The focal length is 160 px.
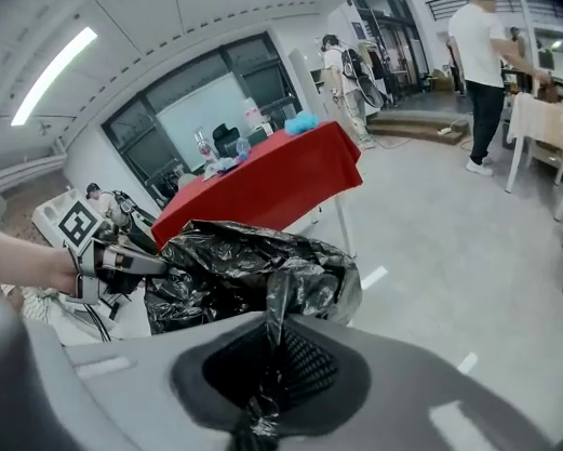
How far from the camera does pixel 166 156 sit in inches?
101.89

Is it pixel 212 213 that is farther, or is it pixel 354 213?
pixel 354 213

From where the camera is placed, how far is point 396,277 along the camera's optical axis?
30.10 inches

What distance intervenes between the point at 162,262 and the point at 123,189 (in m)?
3.47

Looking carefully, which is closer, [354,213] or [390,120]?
[354,213]

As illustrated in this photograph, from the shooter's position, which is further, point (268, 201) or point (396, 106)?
point (396, 106)

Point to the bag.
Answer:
[237,262]

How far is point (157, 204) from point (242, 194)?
3.23 m

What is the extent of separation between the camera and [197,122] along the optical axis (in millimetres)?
2528

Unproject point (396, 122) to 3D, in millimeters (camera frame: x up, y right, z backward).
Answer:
(1809, 2008, -2308)

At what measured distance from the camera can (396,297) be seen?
683 mm

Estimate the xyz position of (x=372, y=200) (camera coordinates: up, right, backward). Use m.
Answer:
(0.222, 0.793, -1.336)

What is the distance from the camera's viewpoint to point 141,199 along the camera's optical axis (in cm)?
248.5

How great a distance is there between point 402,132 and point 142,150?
449.2cm

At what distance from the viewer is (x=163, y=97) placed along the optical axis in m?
2.11

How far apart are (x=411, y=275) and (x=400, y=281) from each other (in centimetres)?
7.3

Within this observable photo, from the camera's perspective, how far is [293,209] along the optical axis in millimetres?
641

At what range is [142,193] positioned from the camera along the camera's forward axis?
2491 millimetres
